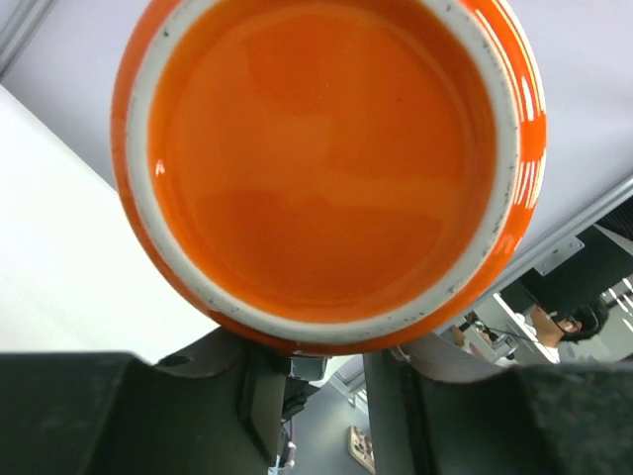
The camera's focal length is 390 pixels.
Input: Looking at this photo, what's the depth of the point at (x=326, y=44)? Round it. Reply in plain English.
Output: Around 7 centimetres.
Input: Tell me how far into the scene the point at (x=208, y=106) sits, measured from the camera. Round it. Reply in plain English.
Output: It's roughly 7 centimetres from the lens.
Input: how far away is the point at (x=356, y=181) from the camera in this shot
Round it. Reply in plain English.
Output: 8 centimetres or so.
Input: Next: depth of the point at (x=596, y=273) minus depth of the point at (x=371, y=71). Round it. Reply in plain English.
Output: Just about 79 centimetres.
